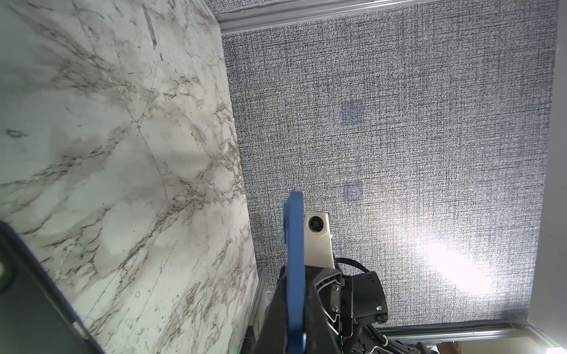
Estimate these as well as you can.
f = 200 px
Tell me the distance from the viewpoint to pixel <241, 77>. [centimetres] 59.6
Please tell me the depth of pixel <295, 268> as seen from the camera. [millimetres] 86
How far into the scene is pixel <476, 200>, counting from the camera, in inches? 25.2
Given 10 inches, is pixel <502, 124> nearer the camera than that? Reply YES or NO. NO
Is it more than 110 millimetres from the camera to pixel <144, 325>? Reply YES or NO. YES
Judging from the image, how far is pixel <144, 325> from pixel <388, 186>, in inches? 25.7
